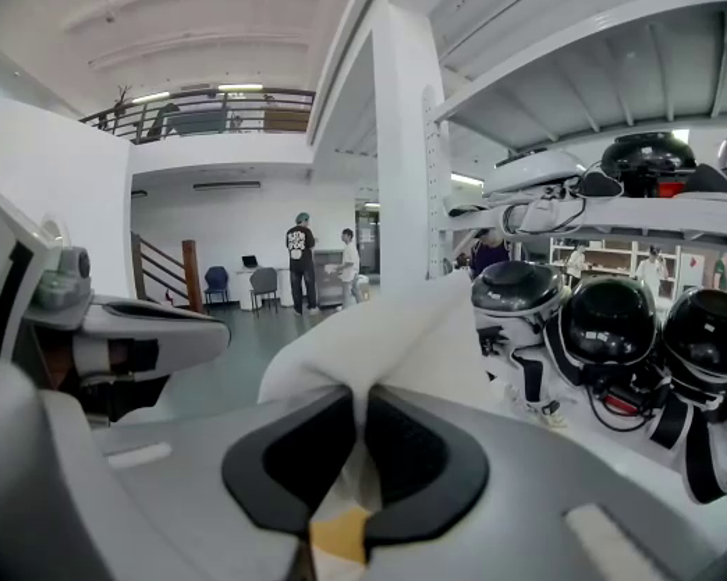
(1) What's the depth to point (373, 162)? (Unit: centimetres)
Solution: roughly 315.1 cm
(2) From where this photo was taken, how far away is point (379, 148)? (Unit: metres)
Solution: roughly 0.824 m
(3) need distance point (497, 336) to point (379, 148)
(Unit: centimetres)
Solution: roughly 86.7 cm
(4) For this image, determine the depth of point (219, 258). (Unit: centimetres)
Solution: roughly 336.6 cm
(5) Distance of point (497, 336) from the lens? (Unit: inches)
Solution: roughly 20.2 in
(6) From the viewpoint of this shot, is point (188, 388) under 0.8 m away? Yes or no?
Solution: no
